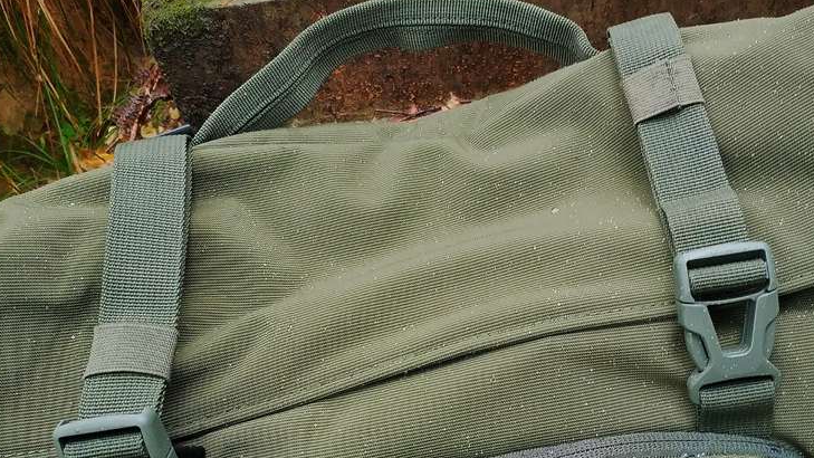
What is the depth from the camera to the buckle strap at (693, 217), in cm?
37.4
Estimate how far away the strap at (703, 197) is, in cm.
37.4
